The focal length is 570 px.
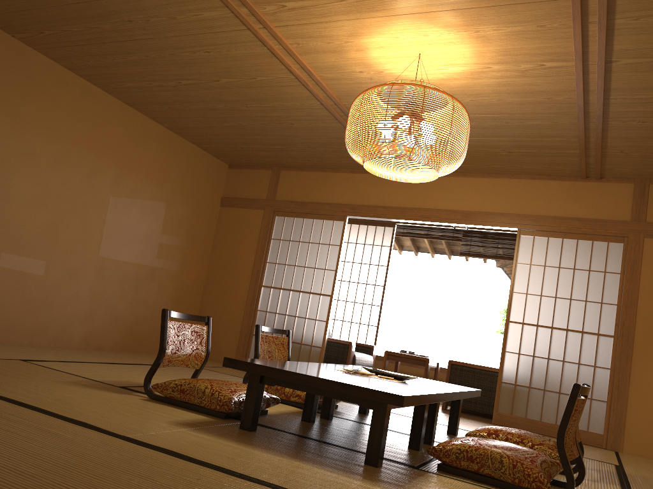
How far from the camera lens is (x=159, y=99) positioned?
5.45 m

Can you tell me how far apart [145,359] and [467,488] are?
4016 mm

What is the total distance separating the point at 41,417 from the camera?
244 cm

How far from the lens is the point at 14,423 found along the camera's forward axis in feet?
7.46

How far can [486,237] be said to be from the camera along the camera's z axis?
7552 millimetres

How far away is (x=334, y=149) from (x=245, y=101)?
123 cm

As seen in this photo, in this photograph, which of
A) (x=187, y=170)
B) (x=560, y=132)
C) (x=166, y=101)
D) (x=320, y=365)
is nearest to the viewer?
(x=320, y=365)

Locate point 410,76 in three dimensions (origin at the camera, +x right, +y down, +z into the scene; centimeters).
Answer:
(61, -130, 411)

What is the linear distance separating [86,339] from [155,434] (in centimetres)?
351

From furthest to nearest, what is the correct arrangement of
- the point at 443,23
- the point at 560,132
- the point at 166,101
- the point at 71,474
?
the point at 166,101, the point at 560,132, the point at 443,23, the point at 71,474

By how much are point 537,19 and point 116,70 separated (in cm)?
353

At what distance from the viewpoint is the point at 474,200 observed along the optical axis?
594 centimetres

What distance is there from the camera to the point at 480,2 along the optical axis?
312 centimetres

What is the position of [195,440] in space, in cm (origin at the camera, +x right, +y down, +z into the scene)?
(-58, 83, 252)

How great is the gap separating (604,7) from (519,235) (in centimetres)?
299

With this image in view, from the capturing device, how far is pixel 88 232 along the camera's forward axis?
18.1 ft

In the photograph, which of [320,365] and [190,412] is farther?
[320,365]

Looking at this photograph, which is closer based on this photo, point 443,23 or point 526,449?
point 526,449

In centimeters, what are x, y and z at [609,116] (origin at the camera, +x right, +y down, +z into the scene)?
(209, -103, 417)

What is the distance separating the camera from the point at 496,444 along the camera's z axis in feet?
9.51

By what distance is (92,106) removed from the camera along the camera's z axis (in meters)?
5.40

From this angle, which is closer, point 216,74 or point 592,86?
point 592,86

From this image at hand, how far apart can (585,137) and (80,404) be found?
4157 millimetres
